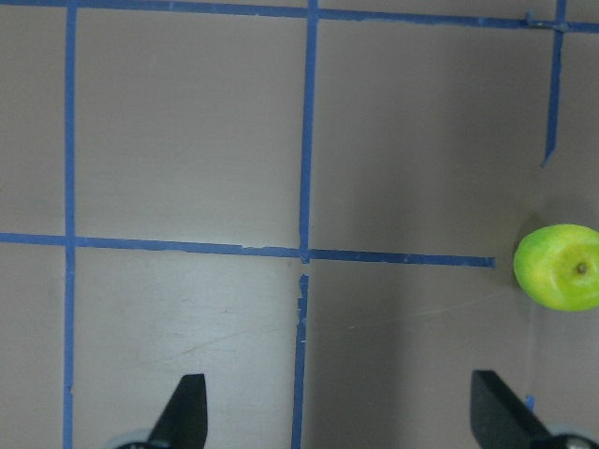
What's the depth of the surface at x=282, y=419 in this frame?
The surface at x=282, y=419 sits about 454 millimetres away.
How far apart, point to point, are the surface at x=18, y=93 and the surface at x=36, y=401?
About 320 millimetres, straight-line.
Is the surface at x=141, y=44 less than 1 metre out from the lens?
Yes.
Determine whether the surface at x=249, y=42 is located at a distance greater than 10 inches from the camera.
Yes.
